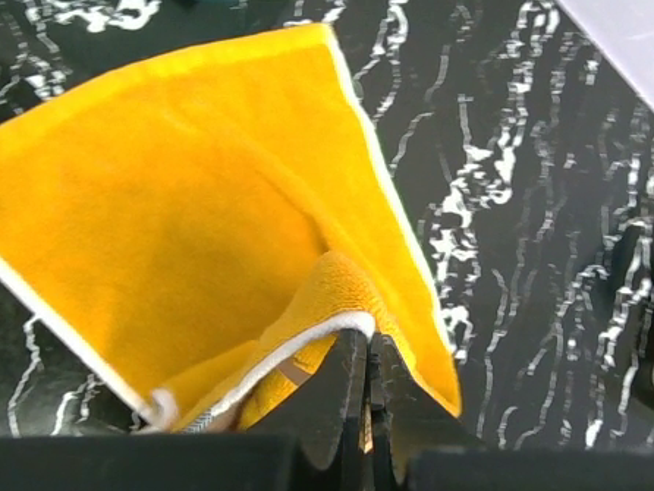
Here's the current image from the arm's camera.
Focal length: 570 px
Please report the distance between the lens and the point at (653, 135).
=> about 57.8 cm
Is the point at (63, 308) further away from the camera than the point at (420, 63)? (Y/N)
=> N
Give me the direct distance from the point at (653, 135) to the point at (468, 282).
=> about 31.6 cm
I want to know how far the point at (244, 296) is from the camera.
=> about 33.4 cm
Is the point at (603, 194) less than 100 cm away from where the picture was taken? (Y/N)
=> Y
